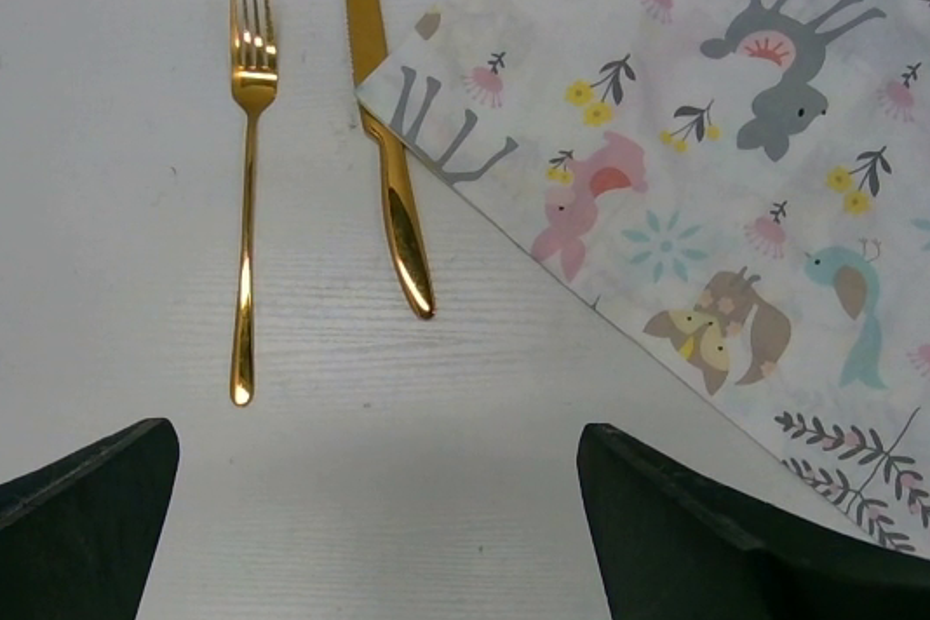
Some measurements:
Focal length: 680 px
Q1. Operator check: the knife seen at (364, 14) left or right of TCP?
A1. left

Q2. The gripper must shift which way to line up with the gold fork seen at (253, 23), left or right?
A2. left

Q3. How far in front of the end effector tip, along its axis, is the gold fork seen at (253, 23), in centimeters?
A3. 26.8 cm

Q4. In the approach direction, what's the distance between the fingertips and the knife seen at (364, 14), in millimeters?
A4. 271 mm

